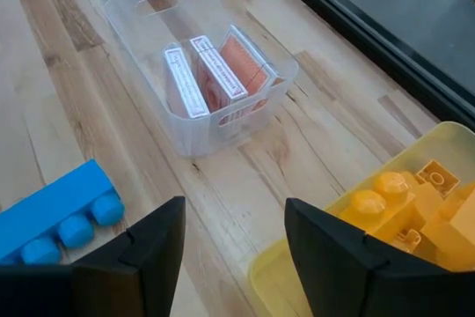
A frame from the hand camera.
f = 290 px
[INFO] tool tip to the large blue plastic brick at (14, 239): 8.6 in
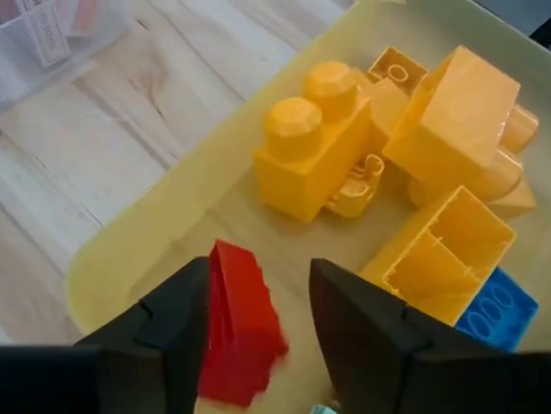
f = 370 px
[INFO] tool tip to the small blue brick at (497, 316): 5.6 in
